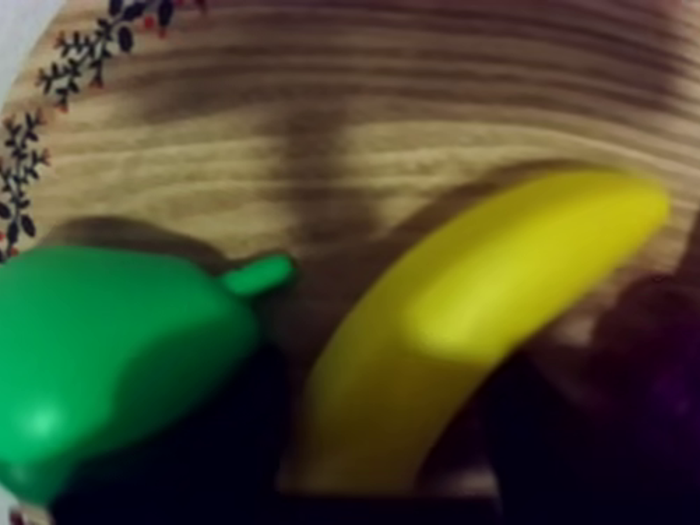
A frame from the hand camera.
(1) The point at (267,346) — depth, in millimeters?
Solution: 130 millimeters.
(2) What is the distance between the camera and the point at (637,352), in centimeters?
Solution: 11.4 centimeters.
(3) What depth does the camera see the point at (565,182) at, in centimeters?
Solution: 11.0 centimeters.
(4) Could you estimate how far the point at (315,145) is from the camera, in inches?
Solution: 5.3 inches.
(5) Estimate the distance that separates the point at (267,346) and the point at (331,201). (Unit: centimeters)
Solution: 3.9 centimeters.
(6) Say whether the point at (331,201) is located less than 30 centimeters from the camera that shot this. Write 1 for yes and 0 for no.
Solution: 1
